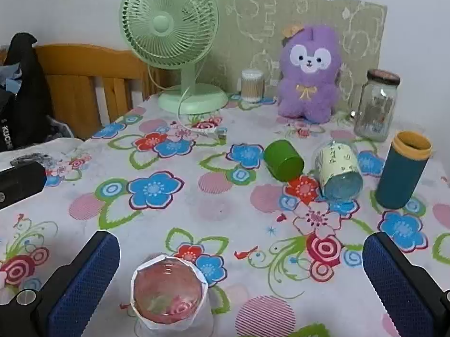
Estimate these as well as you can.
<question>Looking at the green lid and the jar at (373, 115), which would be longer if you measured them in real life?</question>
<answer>jar</answer>
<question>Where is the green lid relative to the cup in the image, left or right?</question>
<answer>left</answer>
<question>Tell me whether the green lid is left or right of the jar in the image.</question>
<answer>left</answer>
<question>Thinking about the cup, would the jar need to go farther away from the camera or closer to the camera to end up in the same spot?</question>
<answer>closer</answer>
